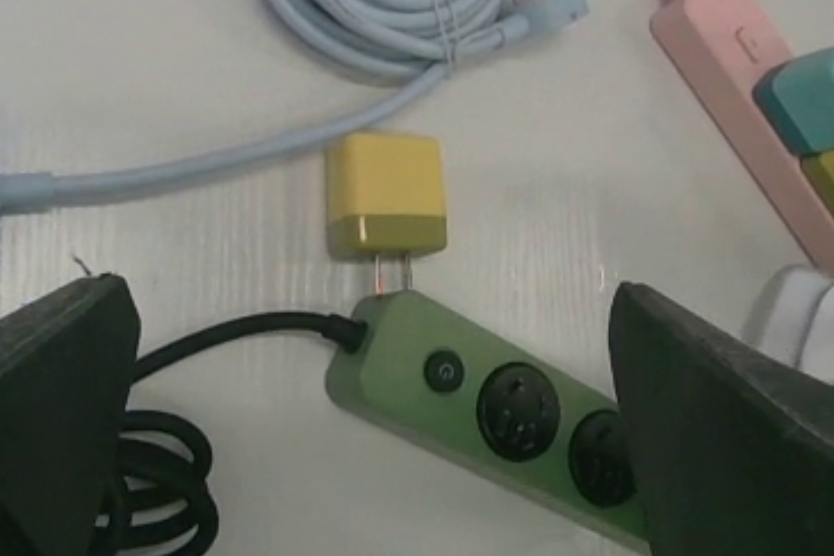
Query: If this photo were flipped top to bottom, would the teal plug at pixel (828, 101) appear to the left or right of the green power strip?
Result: right
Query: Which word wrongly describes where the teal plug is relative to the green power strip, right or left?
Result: left
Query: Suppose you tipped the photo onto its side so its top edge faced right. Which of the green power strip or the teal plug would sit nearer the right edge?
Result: the teal plug
